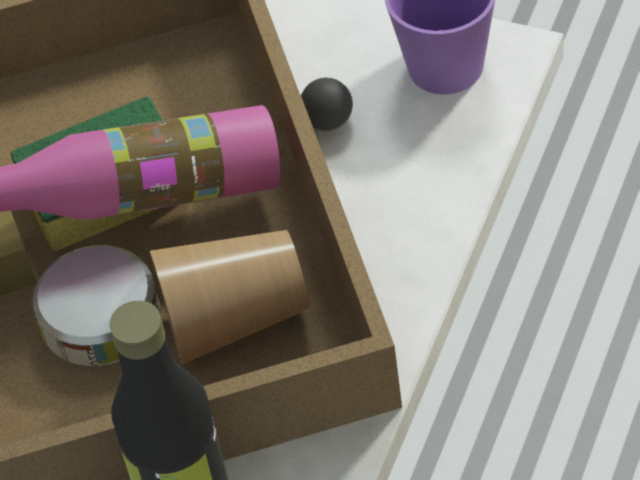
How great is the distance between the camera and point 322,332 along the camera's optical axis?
156.4 cm

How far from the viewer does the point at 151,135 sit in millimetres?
1558

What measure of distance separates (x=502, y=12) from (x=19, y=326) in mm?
1507

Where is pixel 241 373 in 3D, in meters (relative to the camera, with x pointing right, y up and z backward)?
(-0.054, -0.092, -1.550)

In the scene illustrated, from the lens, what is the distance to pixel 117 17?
1721 mm

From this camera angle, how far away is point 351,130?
1675 mm

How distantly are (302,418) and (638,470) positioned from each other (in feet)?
3.67

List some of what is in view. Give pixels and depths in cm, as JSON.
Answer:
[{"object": "ball", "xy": [327, 103], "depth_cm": 164.6}]

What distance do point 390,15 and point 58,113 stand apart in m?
0.27

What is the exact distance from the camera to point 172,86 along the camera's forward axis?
1714mm

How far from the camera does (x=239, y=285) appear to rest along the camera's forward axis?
151.1 centimetres

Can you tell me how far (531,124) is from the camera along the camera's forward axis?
168.4 cm

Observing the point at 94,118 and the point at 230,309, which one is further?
the point at 94,118

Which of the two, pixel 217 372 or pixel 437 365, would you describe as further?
pixel 437 365

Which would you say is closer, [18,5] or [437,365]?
[18,5]

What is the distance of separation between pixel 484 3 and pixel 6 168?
1.241 feet

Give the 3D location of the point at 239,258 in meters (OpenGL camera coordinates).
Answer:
(-0.054, -0.012, -1.518)

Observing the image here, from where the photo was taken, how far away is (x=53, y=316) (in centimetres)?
155.2
